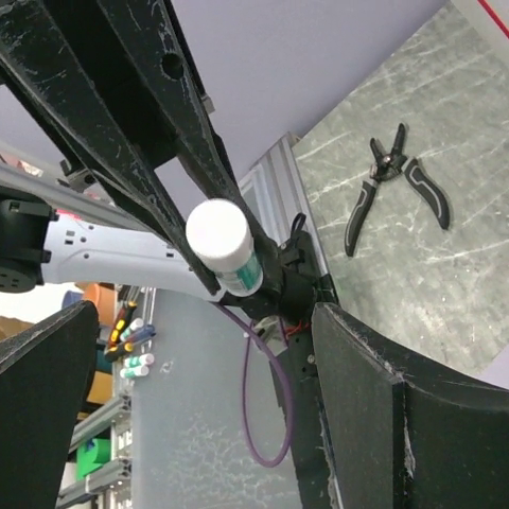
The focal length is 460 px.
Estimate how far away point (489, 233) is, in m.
0.45
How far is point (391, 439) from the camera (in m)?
0.08
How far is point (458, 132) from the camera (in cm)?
51.4
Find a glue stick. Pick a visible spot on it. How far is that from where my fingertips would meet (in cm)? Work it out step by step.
Where the fingertips would meet: pixel (204, 310), depth ≈ 14.9 cm
Glue stick: pixel (218, 233), depth ≈ 14.7 cm
Forward = object depth - fingertip depth = 14.7 - 14.9 = -0.2 cm
Right of the fingertips ≈ 0.5 cm
Down from the fingertips ≈ -2.5 cm
Total distance = √(forward² + right² + down²) = √((-0.2)² + 0.5² + (-2.5)²) = 2.6 cm
